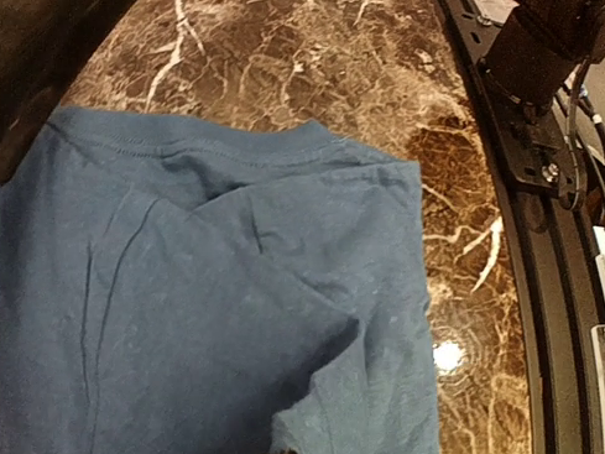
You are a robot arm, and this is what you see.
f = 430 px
Operator: How far back from the lens is the spot at [235, 296]?
Robot: The spot at [235, 296] sits about 7.1 in away.
Operator: For the spot at [434, 317] and the spot at [392, 348], which is farther from the camera?
Robot: The more distant is the spot at [434, 317].
Operator: Which is closest to the camera between the spot at [293, 333] and the spot at [556, 175]?
Robot: That would be the spot at [293, 333].
Operator: What is the Euclidean distance between the spot at [389, 215] and the spot at [556, 175]?
Robot: Approximately 5.7 in.
Operator: How much further from the lens than the spot at [389, 215] is the spot at [401, 31]?
Robot: That's about 4.4 in.
Operator: What's the straight distance from the spot at [235, 296] over to the spot at [401, 31]?
Robot: 10.5 in
Operator: Determine the distance from the spot at [392, 348] to the spot at [293, 333].
Robot: roughly 1.7 in
